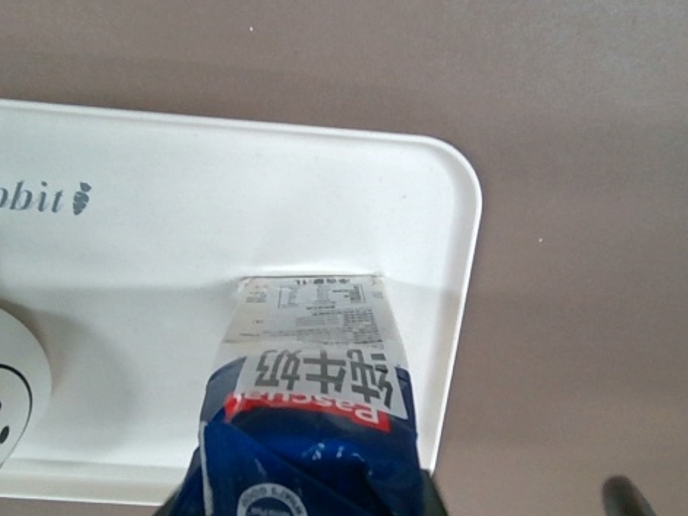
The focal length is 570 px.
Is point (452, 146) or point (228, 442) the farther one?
point (452, 146)

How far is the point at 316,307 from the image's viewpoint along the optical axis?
0.24m

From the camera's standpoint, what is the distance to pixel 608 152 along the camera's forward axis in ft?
0.92

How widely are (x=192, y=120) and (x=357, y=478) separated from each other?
195 mm

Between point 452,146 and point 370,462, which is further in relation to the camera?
point 452,146

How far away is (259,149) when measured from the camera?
27.2 centimetres

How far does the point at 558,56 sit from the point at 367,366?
0.18 m

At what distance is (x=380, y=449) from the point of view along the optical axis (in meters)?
0.14

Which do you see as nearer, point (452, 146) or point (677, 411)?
point (452, 146)

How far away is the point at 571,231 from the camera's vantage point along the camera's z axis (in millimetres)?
293

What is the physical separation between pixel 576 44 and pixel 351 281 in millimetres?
152

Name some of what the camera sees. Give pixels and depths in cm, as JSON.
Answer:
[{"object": "blue-and-pale milk carton", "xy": [308, 448], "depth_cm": 13.3}]

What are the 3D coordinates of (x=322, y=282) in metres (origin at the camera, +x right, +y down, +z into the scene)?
(-0.011, 0.013, 0.279)

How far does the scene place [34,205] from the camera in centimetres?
27.8

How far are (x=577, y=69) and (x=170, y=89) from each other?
0.19 meters

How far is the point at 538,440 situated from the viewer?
0.33 meters

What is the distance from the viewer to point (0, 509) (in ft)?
1.10

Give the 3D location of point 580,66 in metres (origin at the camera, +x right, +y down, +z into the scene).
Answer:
(0.111, -0.089, 0.268)
